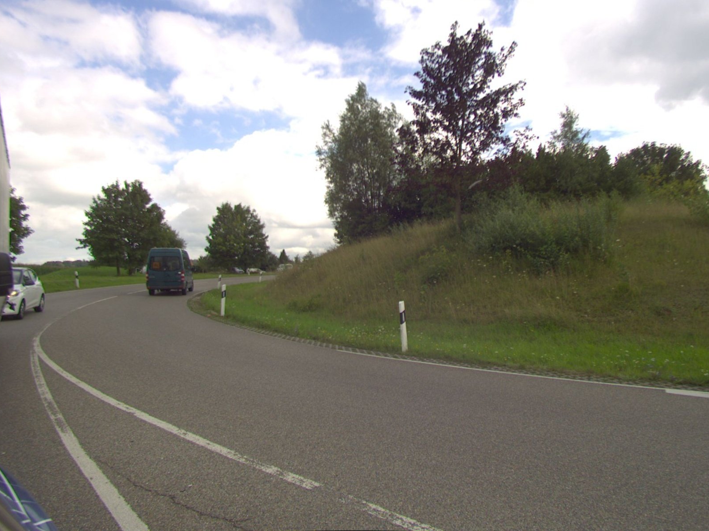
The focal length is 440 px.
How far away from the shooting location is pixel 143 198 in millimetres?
50699

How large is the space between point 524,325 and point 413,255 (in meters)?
6.90

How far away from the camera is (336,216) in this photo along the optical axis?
2839cm

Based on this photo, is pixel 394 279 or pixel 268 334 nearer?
pixel 268 334

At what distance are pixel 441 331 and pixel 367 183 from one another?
15.7m

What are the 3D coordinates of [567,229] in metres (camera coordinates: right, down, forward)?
(6.85, -1.13, 14.15)

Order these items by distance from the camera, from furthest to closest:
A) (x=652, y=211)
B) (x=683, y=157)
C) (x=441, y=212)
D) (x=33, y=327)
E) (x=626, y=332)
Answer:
(x=683, y=157), (x=441, y=212), (x=652, y=211), (x=33, y=327), (x=626, y=332)

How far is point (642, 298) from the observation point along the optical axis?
11.5m

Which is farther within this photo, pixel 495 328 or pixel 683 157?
pixel 683 157

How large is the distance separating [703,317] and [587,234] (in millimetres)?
4126

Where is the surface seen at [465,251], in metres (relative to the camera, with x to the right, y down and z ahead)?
(4.15, -0.52, 16.47)

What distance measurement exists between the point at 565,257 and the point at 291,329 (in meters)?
8.38

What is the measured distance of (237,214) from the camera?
226ft

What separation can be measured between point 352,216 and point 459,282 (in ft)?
46.6

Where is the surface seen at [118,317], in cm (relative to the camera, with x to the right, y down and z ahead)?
(-767, 165, 1440)

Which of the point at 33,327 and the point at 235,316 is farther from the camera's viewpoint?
the point at 235,316

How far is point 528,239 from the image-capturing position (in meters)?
14.6

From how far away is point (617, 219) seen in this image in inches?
641

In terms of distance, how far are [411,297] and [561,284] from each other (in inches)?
176

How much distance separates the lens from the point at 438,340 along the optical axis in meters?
11.0

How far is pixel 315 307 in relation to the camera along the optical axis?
659 inches

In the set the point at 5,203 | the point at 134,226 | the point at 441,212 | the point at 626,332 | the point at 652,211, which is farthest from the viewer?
the point at 134,226

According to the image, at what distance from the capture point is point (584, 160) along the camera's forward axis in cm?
2394
